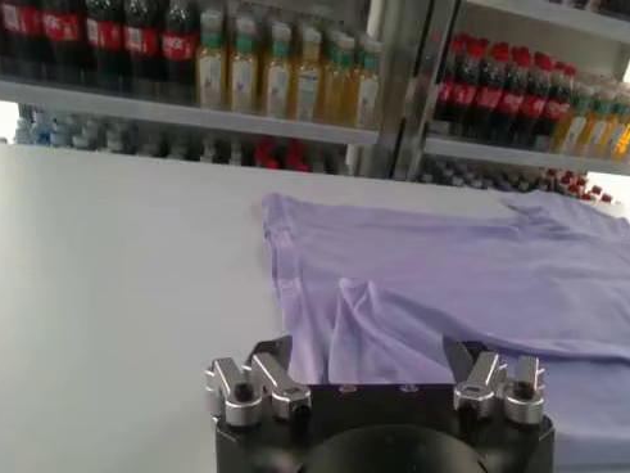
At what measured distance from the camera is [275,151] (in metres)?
1.149

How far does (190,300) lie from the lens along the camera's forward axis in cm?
28.9

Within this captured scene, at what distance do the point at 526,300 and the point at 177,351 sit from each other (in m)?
0.287

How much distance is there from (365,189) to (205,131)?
805mm

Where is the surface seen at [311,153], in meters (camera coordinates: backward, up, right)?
(-1.240, 0.241, -0.009)

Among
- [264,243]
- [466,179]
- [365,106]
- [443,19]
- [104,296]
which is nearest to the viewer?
[104,296]

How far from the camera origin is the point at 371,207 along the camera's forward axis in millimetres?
464

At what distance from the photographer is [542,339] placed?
1.013 feet

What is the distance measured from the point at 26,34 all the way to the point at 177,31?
0.278m

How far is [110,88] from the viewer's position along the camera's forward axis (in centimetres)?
93.2

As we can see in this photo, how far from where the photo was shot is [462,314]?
324 mm

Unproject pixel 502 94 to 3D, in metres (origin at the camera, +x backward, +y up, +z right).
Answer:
(-1.071, 0.372, 0.493)

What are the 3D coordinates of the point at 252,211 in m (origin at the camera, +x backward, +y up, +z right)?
(-0.414, 0.024, -0.060)

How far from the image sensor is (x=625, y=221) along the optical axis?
55.4cm

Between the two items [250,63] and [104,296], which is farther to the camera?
[250,63]

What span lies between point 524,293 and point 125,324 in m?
0.319

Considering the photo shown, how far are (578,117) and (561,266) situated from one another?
3.001ft

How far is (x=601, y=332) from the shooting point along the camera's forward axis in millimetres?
330

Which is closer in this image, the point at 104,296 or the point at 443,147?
the point at 104,296

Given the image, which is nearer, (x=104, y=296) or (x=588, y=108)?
(x=104, y=296)

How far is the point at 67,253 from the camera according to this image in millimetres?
311

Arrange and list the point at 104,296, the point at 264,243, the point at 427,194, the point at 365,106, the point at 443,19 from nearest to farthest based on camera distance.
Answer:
the point at 104,296 → the point at 264,243 → the point at 427,194 → the point at 443,19 → the point at 365,106

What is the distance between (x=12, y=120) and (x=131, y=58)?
0.495 metres
